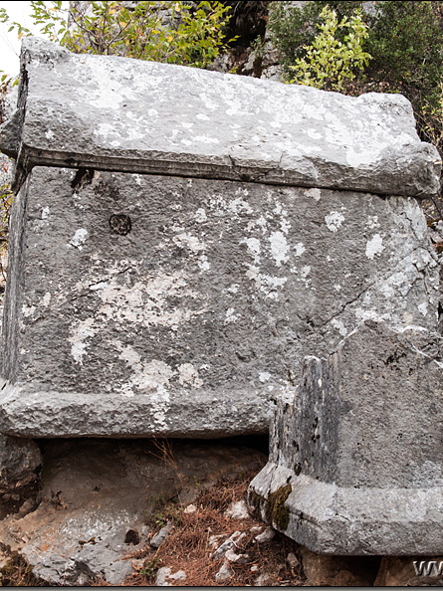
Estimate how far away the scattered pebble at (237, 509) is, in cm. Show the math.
Edges: (223, 513), (248, 513)
Real span ≈ 10.7 cm
Span in pixels = 248 - 223 = 25 px
Focal length ≈ 640 px
Distance = focal length × real span / span in pixels = 640 × 10.7 / 25 = 273.9 cm
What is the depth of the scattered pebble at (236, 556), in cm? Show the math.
Edges: (224, 553), (247, 561)
Real span ≈ 9.3 cm
Span in pixels = √((247 - 224)² + (561 - 553)²) = 24 px
Distance = focal length × real span / span in pixels = 640 × 9.3 / 24 = 248.0 cm
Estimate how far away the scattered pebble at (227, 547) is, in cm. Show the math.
Edges: (213, 559), (244, 531)
Real span ≈ 16.1 cm
Span in pixels = √((244 - 213)² + (559 - 531)²) = 42 px
Distance = focal length × real span / span in pixels = 640 × 16.1 / 42 = 245.3 cm
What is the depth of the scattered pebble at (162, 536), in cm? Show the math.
Edges: (172, 525), (151, 547)
Real span ≈ 13.1 cm
Span in pixels = √((172 - 151)² + (547 - 525)²) = 30 px
Distance = focal length × real span / span in pixels = 640 × 13.1 / 30 = 279.5 cm
